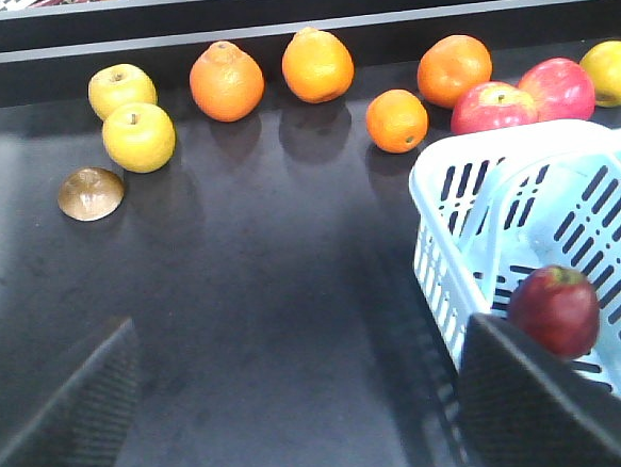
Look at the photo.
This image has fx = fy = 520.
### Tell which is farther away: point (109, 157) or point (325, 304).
point (109, 157)

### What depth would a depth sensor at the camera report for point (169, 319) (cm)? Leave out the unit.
51.5

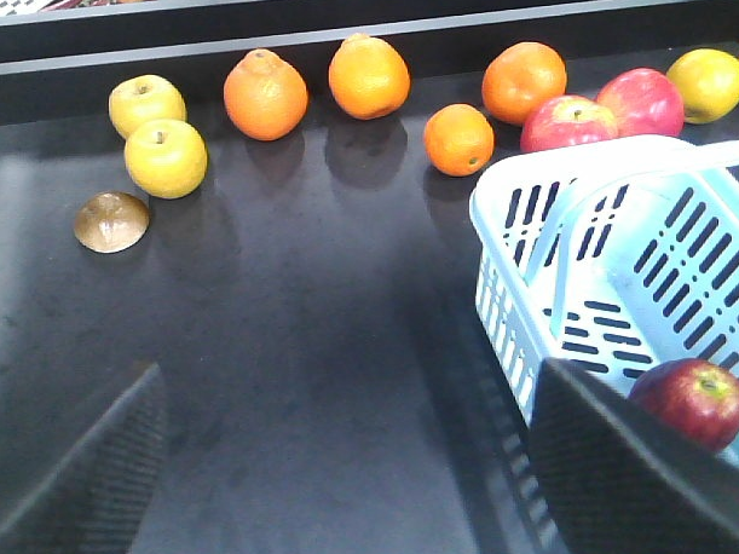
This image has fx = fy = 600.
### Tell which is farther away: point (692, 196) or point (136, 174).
point (136, 174)

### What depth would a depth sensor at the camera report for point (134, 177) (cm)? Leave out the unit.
59.9

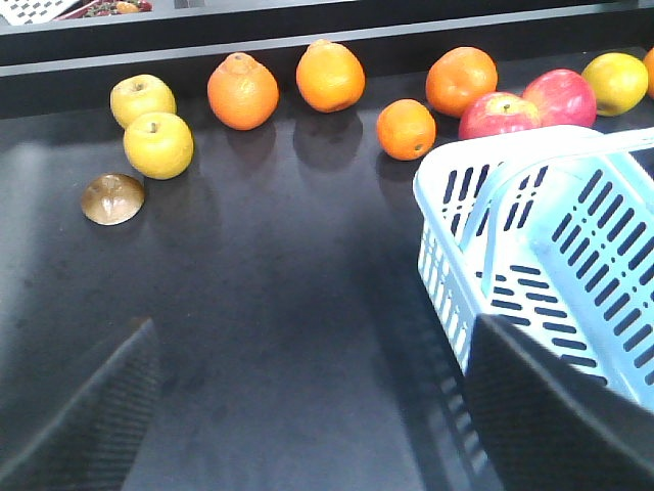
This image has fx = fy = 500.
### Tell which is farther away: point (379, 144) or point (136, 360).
point (379, 144)

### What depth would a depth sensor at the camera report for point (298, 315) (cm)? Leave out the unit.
51.7

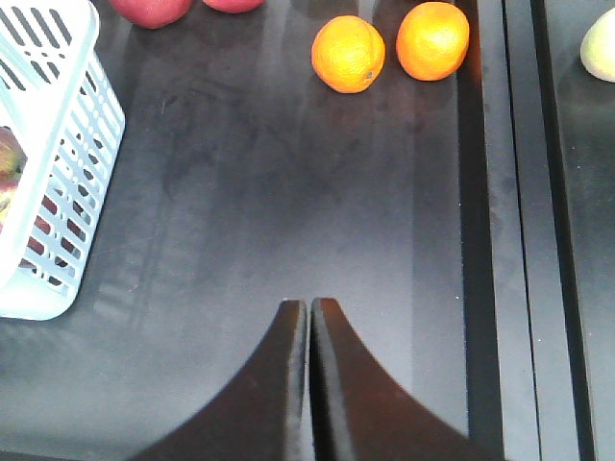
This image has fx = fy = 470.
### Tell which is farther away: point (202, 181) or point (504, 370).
point (202, 181)

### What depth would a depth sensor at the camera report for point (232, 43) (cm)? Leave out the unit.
54.7

